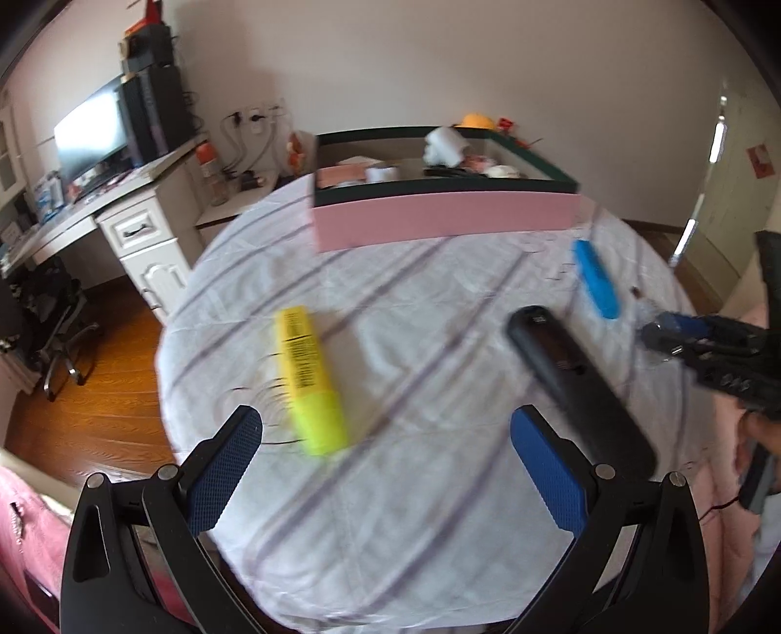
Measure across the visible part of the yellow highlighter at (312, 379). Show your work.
True size ~ 2.9 cm
Edges: (283, 390), (331, 373)
Size in pixels = sqrt((331 - 283)**2 + (390 - 373)**2) = 51 px
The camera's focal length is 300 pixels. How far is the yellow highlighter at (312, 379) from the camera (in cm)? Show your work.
Distance = focal length * true size / size in pixels = 300 * 2.9 / 51 = 17.1 cm
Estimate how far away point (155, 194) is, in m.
0.671
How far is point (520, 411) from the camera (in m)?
0.098
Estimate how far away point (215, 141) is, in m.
1.013
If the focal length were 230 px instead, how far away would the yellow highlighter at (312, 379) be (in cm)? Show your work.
Distance = focal length * true size / size in pixels = 230 * 2.9 / 51 = 13.1 cm
